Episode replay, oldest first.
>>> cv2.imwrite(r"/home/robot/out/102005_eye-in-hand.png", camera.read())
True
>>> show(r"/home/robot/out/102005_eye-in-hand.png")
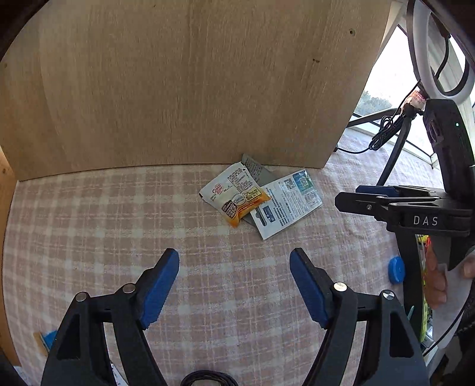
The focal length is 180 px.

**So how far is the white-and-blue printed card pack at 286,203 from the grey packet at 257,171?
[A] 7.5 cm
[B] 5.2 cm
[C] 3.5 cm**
B

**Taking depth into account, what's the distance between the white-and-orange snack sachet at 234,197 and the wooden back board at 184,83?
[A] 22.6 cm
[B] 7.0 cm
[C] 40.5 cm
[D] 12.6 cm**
D

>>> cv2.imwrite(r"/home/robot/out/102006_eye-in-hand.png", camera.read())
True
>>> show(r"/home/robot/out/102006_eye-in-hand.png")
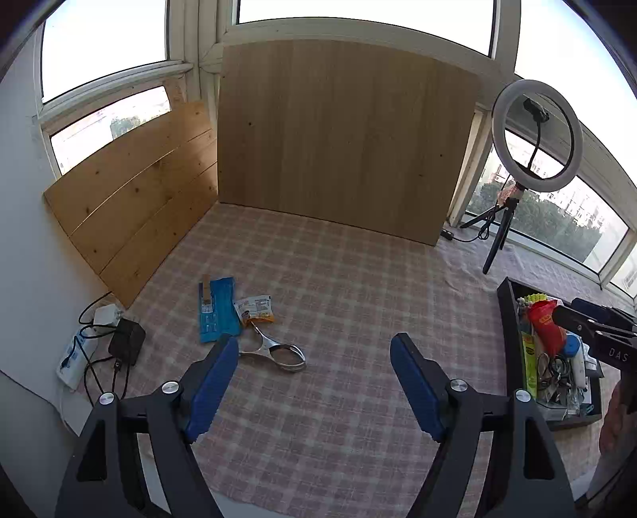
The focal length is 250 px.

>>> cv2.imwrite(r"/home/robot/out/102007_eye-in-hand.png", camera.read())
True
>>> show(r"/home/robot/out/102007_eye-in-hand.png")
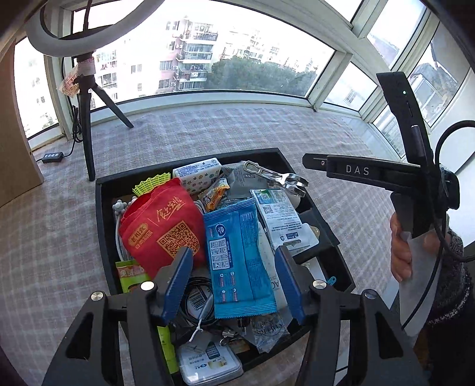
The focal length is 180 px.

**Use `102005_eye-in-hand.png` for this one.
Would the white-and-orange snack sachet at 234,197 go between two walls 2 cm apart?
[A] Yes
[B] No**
B

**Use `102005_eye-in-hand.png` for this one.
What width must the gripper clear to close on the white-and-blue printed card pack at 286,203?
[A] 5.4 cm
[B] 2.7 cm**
A

